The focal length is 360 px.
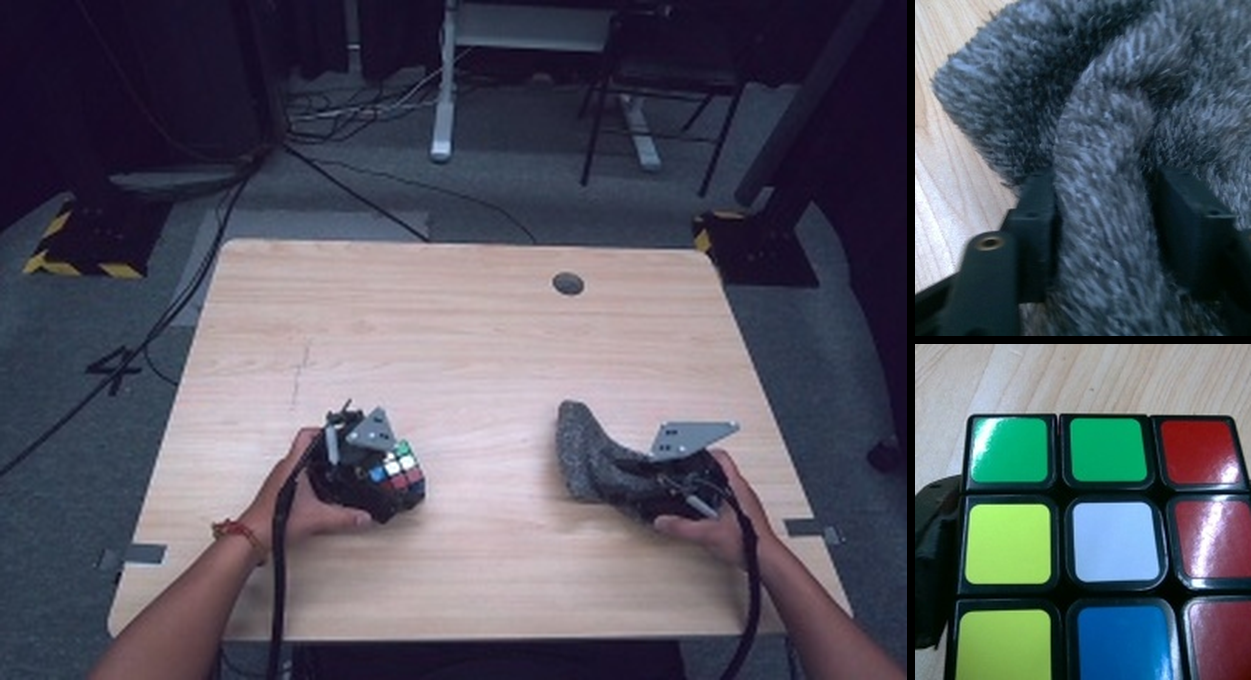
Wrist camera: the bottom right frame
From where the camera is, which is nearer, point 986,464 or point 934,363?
point 986,464

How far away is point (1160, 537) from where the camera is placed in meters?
0.08

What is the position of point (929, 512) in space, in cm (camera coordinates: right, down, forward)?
(-3.5, 0.0, 7.9)

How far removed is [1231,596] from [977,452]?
6.2cm

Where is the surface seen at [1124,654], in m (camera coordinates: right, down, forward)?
(0.008, 0.026, 0.067)

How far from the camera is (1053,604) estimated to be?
0.07m

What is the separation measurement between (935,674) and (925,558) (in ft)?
0.17

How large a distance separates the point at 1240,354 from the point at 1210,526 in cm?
12.3

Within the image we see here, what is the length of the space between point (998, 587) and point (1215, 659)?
0.04m

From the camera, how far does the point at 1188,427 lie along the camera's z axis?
3.40 inches

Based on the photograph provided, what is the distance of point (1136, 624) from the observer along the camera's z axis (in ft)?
0.23

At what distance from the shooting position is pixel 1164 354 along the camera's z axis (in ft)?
0.53

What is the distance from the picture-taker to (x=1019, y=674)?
6.5 centimetres

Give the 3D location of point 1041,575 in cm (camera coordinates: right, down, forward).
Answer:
(-0.8, 1.3, 7.2)

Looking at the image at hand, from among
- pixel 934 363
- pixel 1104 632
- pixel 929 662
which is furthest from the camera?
pixel 934 363

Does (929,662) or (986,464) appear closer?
(986,464)

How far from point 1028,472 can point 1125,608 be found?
0.118 ft

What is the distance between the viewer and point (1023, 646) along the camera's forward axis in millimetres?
67

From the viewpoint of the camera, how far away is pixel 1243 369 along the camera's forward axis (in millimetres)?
160

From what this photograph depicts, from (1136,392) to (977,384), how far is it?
0.07 meters

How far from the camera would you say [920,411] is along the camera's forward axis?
5.43 inches

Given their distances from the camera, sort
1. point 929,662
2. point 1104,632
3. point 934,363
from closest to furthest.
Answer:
point 1104,632
point 929,662
point 934,363
